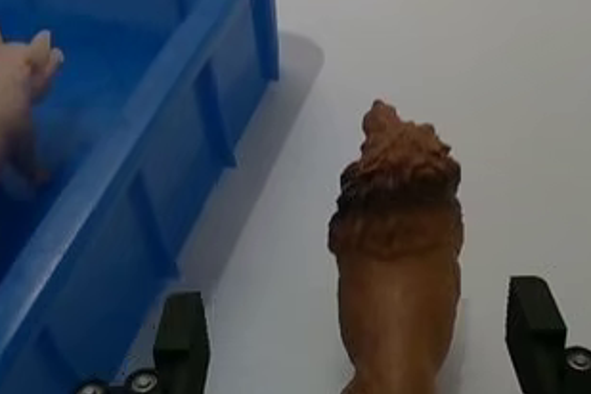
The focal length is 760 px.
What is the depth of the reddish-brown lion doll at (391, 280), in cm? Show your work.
Real size ~ 3.0 cm
Opposite edges: (337, 280), (459, 280)
Size in the image = 459 - 337 = 122 px
Depth = focal length * real size / size in the image = 760 * 3.0 / 122 = 18.7 cm
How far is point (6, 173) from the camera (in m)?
0.26
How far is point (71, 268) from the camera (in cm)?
16.3
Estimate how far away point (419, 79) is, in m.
0.30
